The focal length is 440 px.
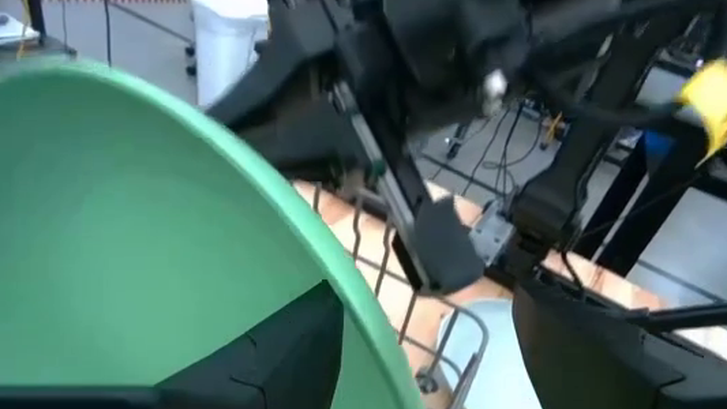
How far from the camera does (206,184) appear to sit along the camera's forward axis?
12.8 cm

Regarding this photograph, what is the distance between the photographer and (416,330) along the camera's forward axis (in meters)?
0.504

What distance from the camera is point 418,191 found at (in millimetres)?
167

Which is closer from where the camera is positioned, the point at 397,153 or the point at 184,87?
the point at 397,153

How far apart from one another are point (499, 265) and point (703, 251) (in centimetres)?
251.2

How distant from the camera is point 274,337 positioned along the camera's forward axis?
73 mm

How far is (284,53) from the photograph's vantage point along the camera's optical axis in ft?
0.539

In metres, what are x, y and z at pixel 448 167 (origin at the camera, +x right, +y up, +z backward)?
(0.534, 0.234, -2.765)

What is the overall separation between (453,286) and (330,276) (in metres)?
0.080

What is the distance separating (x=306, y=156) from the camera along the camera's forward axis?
17.2 cm

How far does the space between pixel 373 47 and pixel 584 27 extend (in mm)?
89

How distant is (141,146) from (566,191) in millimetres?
488

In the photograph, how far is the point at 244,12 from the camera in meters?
2.474

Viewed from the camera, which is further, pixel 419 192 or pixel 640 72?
pixel 640 72

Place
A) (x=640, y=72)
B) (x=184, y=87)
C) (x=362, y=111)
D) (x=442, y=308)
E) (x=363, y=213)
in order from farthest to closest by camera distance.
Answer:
(x=184, y=87) > (x=363, y=213) > (x=442, y=308) > (x=640, y=72) > (x=362, y=111)

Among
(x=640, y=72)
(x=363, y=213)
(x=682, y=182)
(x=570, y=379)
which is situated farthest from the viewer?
(x=682, y=182)

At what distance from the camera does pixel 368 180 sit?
166 millimetres

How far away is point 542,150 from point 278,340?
3.641 m

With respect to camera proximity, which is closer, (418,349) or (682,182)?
(418,349)

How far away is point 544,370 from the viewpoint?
0.283 ft

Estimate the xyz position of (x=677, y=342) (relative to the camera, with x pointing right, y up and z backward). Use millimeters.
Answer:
(442, -195, -582)

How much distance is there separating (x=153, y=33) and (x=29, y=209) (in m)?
3.882

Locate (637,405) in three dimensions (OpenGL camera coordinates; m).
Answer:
(0.039, -0.028, -0.058)
